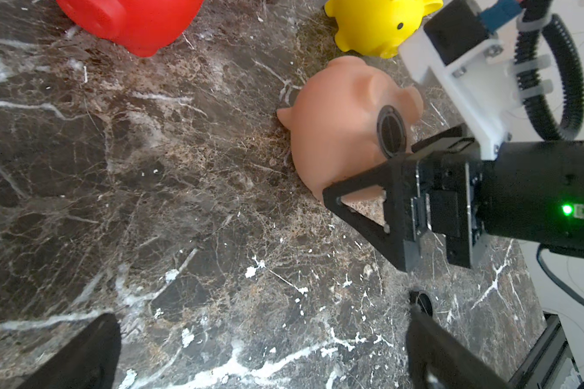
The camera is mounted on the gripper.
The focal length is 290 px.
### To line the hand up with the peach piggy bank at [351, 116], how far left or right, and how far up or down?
You'd go 2.8 inches right and 0.6 inches up.

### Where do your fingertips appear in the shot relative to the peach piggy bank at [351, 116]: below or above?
The fingertips appear below the peach piggy bank at [351, 116] in the shot.

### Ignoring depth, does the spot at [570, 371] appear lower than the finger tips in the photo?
Yes.

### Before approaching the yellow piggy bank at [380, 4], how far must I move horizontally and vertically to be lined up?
Correction is 5.5 inches right and 3.6 inches up.

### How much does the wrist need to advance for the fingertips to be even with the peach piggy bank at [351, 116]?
Approx. 6.4 inches.

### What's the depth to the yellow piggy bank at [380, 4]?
13.5 inches, roughly.

